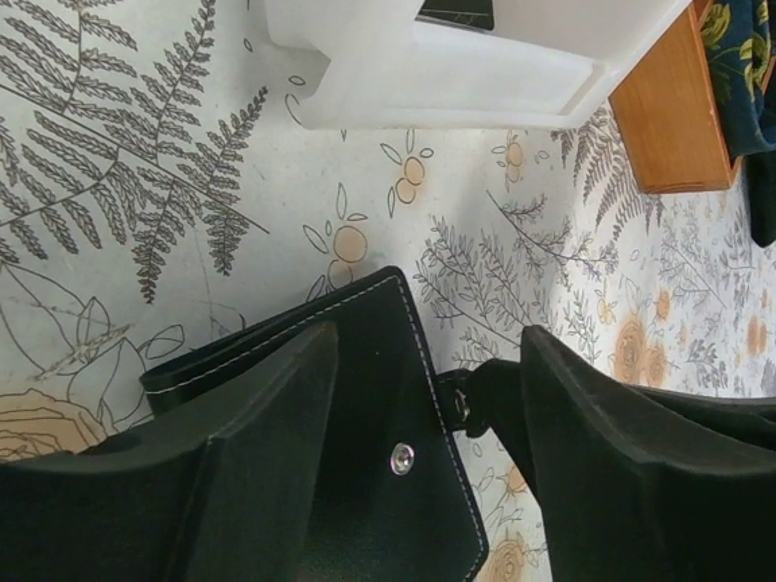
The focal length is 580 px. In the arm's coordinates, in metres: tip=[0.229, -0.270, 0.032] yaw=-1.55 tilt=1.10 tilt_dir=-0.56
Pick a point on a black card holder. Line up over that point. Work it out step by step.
Black card holder: pixel (396, 522)
Where the gripper would land: (377, 329)
Gap right in the picture ≈ 0.003 m
Gap up in the picture ≈ -0.055 m
Picture right, in the arm's axes = (cos(yaw), sin(yaw)) = (cos(-1.55), sin(-1.55)) = (0.021, -1.000)
Picture up, in the arm's axes = (-sin(yaw), cos(yaw)) = (1.000, 0.021)
Move = gap right · picture right + gap up · picture up = 0.003 · (0.021, -1.000) + (-0.055) · (1.000, 0.021) = (-0.055, -0.004) m
Goal = tip + move = (0.229, -0.270) + (-0.055, -0.004) = (0.174, -0.274) m
Length of the move = √((-0.055)² + (-0.004)²) = 0.055 m
Lined up already (within 0.02 m)? 0.055 ≥ 0.02, so no
